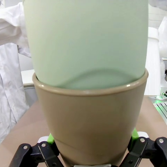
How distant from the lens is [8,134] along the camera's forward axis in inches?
16.26

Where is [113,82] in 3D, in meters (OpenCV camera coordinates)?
(0.015, -0.001, 0.062)

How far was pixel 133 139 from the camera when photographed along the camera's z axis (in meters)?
0.096

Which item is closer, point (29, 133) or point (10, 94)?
point (29, 133)

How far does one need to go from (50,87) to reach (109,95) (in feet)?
0.097

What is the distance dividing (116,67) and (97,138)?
44 mm

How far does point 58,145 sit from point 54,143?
14 millimetres

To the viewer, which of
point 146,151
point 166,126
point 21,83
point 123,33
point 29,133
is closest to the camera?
point 123,33

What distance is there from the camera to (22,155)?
7.5 cm

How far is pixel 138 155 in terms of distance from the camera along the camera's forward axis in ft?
0.243

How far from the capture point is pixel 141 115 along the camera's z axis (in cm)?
44.0

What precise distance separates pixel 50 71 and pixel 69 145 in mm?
53

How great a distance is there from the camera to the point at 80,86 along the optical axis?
6.2 cm

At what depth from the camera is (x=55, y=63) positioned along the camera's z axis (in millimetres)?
60

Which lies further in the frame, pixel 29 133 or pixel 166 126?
pixel 29 133

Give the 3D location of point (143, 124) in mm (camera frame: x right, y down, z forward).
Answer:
(211, 143, 392)

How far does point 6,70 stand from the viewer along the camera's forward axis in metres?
0.507

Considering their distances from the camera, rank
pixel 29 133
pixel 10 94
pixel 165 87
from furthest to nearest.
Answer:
pixel 165 87 > pixel 10 94 > pixel 29 133

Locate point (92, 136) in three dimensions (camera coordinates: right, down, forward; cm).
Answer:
(0.6, 3.2, 7.2)

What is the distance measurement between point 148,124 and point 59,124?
16.33 inches

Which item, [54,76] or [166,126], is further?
[166,126]

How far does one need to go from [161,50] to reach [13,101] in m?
0.844

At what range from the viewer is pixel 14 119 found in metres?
0.552
